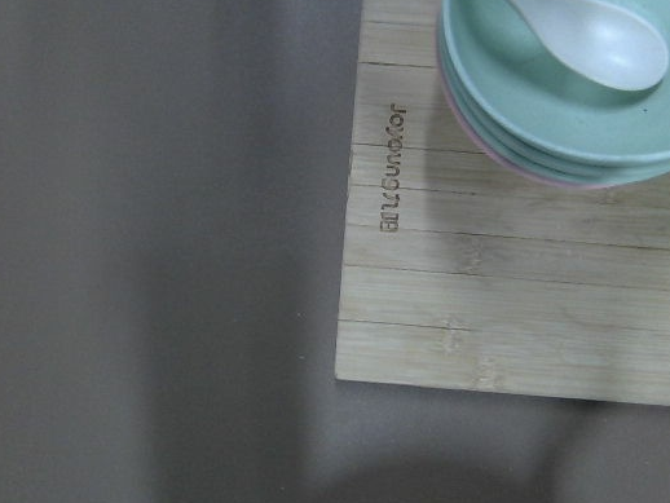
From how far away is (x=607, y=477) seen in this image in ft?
1.11

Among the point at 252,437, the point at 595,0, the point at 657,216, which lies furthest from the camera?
the point at 252,437

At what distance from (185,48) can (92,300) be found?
0.16 m

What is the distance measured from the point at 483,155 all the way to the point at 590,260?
0.08 m

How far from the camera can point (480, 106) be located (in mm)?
229

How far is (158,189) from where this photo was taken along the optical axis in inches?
13.79

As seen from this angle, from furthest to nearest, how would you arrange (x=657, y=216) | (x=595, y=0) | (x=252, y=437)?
(x=252, y=437), (x=657, y=216), (x=595, y=0)

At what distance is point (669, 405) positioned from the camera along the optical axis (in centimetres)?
32.8

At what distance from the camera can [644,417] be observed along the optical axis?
0.34m

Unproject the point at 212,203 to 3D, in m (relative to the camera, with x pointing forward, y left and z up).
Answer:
(0.348, 0.070, 0.028)

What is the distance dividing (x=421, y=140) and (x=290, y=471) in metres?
0.20

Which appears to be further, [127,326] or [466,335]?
[127,326]

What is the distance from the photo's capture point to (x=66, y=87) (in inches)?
13.85

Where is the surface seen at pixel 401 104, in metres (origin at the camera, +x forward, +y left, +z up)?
(0.328, -0.037, 0.082)

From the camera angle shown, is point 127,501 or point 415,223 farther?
point 127,501

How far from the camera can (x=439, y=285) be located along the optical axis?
33.2 cm

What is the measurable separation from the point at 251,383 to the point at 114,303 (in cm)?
9.2

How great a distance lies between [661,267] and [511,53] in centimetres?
15.1

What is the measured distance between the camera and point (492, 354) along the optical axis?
33.2 cm

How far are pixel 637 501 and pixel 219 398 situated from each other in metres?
0.25

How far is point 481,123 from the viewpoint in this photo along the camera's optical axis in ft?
0.81

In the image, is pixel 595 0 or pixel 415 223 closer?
pixel 595 0

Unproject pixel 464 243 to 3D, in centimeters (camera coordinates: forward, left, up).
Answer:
(33.0, -7.2, 0.4)
